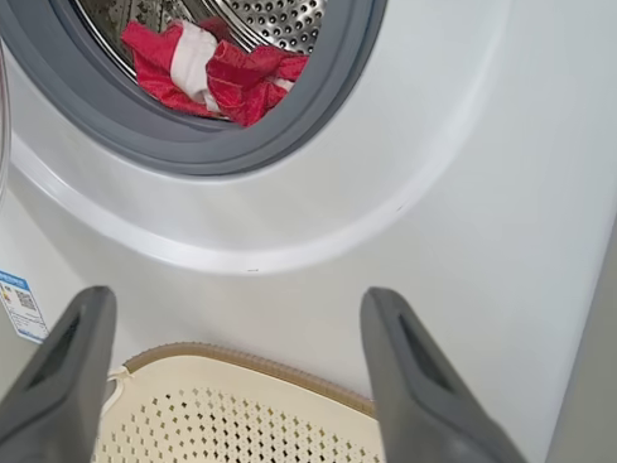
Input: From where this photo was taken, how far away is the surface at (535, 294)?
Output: 39.8 centimetres
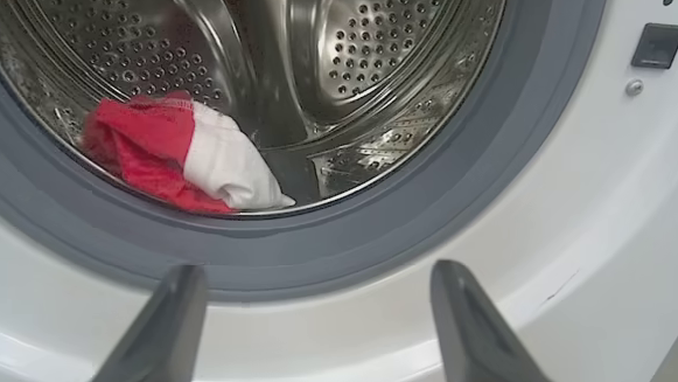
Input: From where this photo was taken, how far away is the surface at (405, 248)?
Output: 34.9 centimetres
